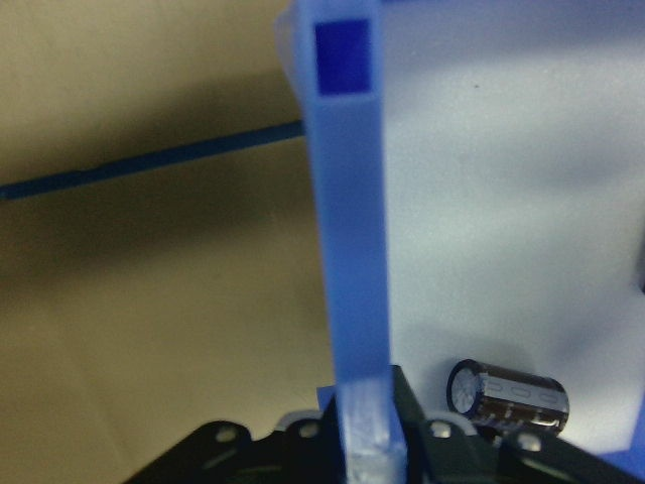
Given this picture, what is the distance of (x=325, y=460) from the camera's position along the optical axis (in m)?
0.101

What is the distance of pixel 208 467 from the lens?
0.324ft

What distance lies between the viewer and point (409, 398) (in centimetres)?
12.8

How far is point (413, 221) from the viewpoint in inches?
10.58

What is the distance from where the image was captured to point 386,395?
0.331 feet
